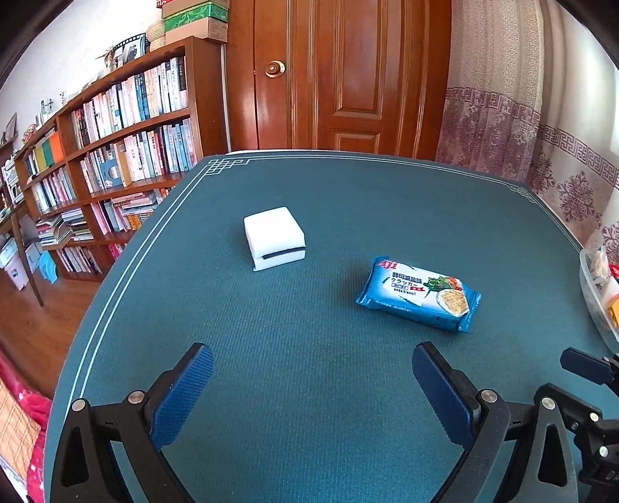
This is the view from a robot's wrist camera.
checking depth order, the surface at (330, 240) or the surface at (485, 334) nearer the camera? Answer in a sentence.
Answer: Looking at the surface at (330, 240) and the surface at (485, 334), the camera sits closer to the surface at (485, 334).
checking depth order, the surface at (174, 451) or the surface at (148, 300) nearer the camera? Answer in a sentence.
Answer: Looking at the surface at (174, 451) and the surface at (148, 300), the camera sits closer to the surface at (174, 451).
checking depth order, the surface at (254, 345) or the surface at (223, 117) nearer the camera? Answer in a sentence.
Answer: Looking at the surface at (254, 345) and the surface at (223, 117), the camera sits closer to the surface at (254, 345).
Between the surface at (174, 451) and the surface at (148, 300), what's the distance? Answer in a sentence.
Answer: Between the surface at (174, 451) and the surface at (148, 300), the distance is 135 millimetres.
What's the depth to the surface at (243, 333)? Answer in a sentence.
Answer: Relative to the camera, the surface at (243, 333) sits at a depth of 166 millimetres.
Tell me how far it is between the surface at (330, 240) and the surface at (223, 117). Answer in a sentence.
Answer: The surface at (330, 240) and the surface at (223, 117) sit about 875 millimetres from each other.
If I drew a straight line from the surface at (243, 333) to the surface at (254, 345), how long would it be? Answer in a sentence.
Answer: The distance from the surface at (243, 333) to the surface at (254, 345) is 13 millimetres.
